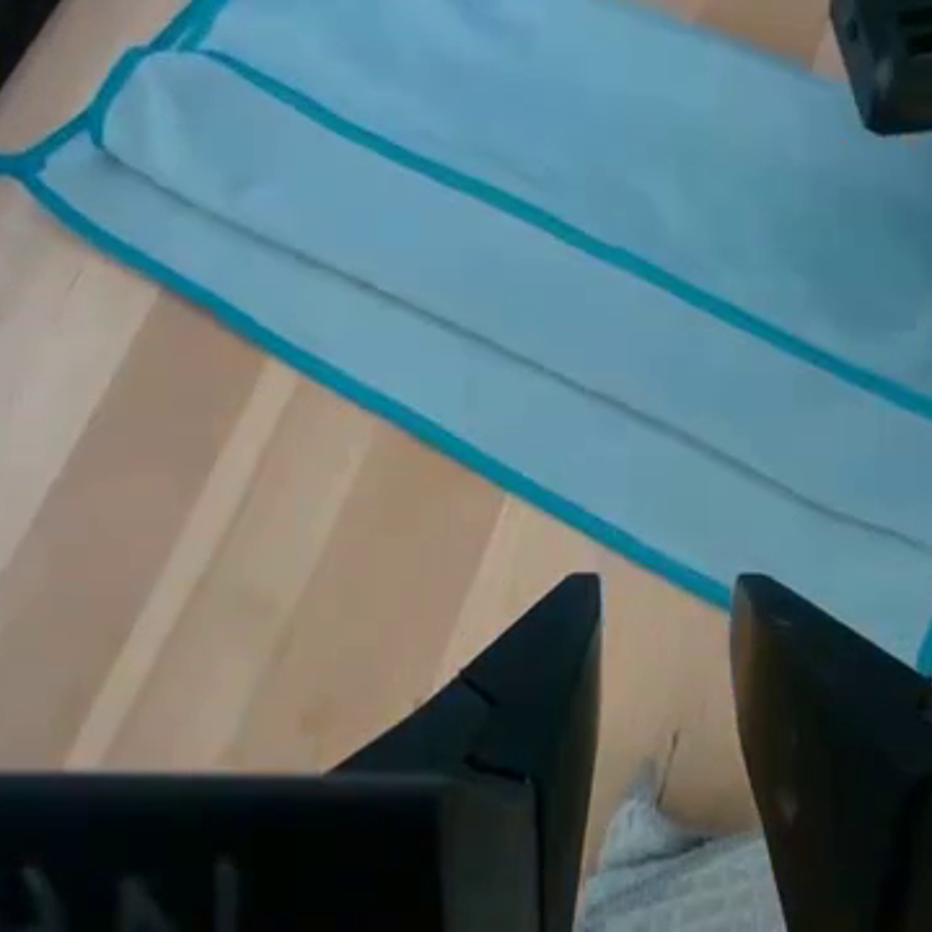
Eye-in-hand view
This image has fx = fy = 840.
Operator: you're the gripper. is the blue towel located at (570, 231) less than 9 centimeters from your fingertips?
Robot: no
